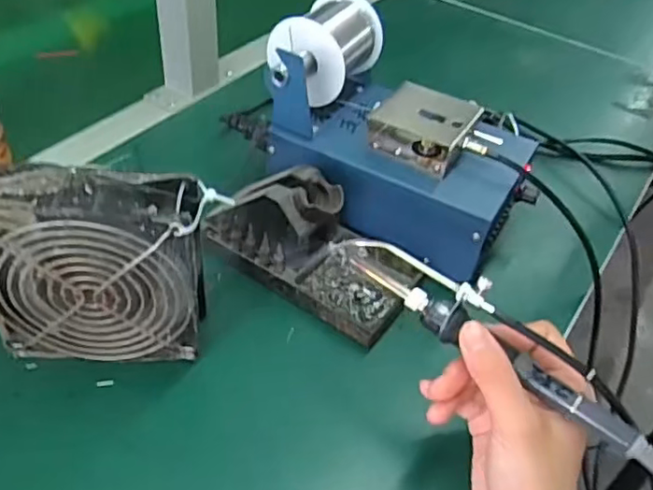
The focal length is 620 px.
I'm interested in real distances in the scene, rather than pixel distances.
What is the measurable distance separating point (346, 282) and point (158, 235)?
0.535ft

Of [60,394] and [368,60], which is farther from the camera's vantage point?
[368,60]

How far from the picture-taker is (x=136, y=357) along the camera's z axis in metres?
0.383

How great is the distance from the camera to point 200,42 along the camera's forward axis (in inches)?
23.18

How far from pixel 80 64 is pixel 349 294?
749 millimetres

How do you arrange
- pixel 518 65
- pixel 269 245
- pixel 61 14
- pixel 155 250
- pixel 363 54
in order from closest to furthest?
1. pixel 155 250
2. pixel 269 245
3. pixel 363 54
4. pixel 518 65
5. pixel 61 14

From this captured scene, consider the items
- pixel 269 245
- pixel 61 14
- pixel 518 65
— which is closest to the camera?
pixel 269 245

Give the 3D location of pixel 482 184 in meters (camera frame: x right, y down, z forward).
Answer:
(0.109, -0.042, 0.445)

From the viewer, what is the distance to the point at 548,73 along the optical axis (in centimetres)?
73.0

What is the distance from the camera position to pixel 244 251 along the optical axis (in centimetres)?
44.9

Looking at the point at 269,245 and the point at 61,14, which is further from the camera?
the point at 61,14

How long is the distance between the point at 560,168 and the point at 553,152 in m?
0.017

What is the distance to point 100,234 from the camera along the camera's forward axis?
1.036 ft

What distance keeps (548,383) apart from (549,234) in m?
0.228

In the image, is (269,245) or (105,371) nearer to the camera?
(105,371)

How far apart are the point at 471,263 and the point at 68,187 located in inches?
10.50

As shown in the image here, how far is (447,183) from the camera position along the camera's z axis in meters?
0.443

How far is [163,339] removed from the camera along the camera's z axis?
1.231 feet

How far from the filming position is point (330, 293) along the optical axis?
0.440 meters

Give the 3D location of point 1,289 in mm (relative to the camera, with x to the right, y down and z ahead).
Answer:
(-180, 25, 338)

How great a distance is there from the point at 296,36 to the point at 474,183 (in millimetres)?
166

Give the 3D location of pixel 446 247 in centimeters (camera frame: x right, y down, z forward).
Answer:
(8.5, 0.2, 45.1)

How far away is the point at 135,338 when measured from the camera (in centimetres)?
37.2
